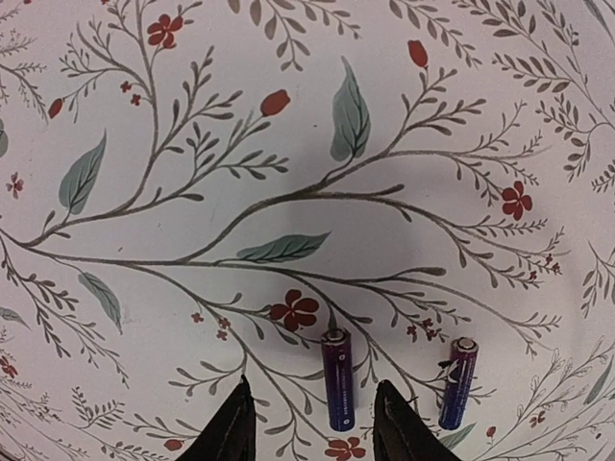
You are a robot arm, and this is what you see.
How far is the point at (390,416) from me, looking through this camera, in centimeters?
Around 7.7 cm.
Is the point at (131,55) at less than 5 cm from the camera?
Nope.
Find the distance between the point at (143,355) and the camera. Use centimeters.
11.1 cm.
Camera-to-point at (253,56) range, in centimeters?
Looks like 9.3 cm.
